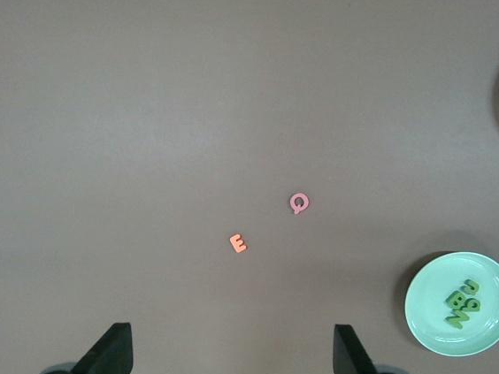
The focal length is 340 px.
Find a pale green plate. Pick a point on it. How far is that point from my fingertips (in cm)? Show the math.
Where the fingertips would meet: at (232, 343), depth ≈ 16.4 cm
Pale green plate: at (442, 277), depth ≈ 63.6 cm
Forward = object depth − fingertip depth = 63.6 − 16.4 = 47.2 cm
Right of the fingertips ≈ 36.2 cm
Down from the fingertips ≈ 5.5 cm
Total distance = √(forward² + right² + down²) = √(47.2² + 36.2² + 5.5²) = 59.7 cm
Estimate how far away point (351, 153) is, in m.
0.620
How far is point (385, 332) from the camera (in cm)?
65.7
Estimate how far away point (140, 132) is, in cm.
62.9
